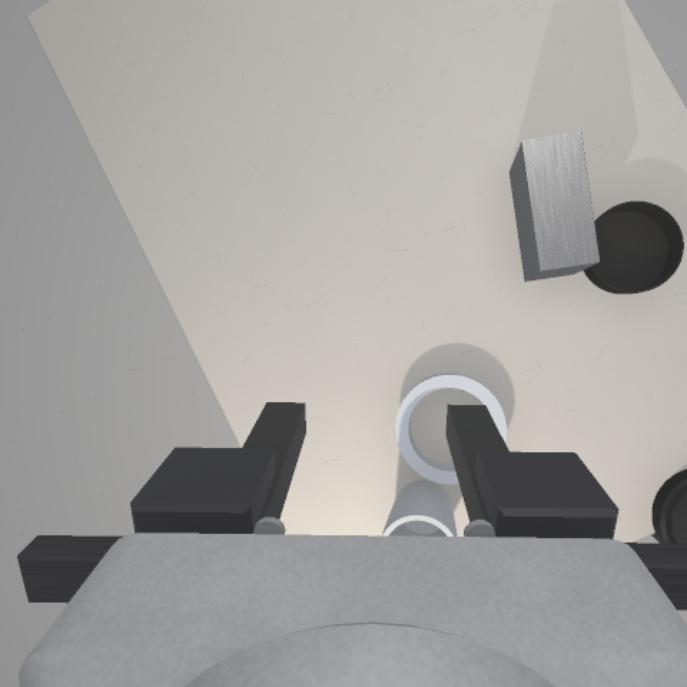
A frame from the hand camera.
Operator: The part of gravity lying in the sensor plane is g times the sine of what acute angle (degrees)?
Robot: 11 deg
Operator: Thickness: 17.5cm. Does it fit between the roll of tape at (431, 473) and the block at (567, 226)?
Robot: no
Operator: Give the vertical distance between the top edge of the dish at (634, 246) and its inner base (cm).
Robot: 2.4cm
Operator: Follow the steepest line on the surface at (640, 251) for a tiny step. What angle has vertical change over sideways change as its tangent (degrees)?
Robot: 0 deg
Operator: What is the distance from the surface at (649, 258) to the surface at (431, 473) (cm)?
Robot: 27.6cm
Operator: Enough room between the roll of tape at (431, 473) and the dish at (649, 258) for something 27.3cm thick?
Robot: no
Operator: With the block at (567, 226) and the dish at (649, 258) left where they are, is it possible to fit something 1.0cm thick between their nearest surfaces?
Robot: no
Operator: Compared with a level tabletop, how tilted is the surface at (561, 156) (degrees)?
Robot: 0 deg
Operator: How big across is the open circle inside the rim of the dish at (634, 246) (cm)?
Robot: 7.6cm
